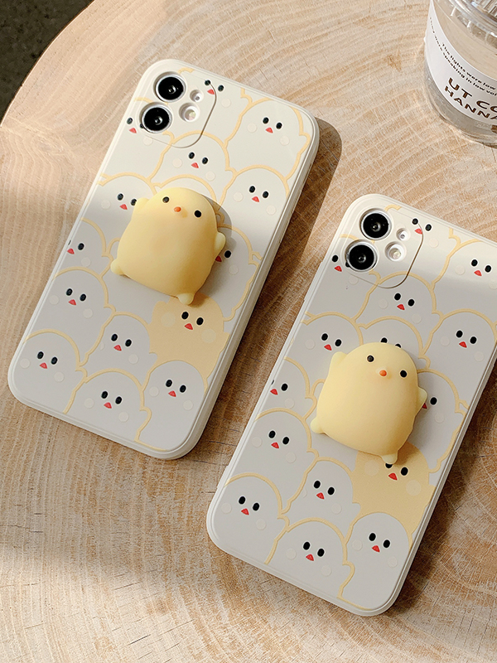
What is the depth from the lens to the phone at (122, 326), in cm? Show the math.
Edges: (235, 82), (91, 432)
Real span across the line of sight ≈ 15.3 cm
Apparent span = √((235 - 91)² + (432 - 82)²) = 378 px
Focal length ≈ 660 px
Depth = focal length × real span / apparent span = 660 × 15.3 / 378 = 26.7 cm
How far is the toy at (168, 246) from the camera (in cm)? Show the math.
Edges: (192, 190), (149, 288)
Real span across the line of sight ≈ 4.1 cm
Apparent span = √((192 - 149)² + (288 - 190)²) = 107 px
Depth = focal length × real span / apparent span = 660 × 4.1 / 107 = 25.3 cm
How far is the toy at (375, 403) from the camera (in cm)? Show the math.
Edges: (395, 345), (349, 447)
Real span across the line of sight ≈ 4.1 cm
Apparent span = √((395 - 349)² + (447 - 345)²) = 112 px
Depth = focal length × real span / apparent span = 660 × 4.1 / 112 = 24.2 cm
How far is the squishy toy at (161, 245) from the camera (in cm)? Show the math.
Edges: (194, 190), (150, 288)
Real span across the line of sight ≈ 4.1 cm
Apparent span = √((194 - 150)² + (288 - 190)²) = 107 px
Depth = focal length × real span / apparent span = 660 × 4.1 / 107 = 25.3 cm
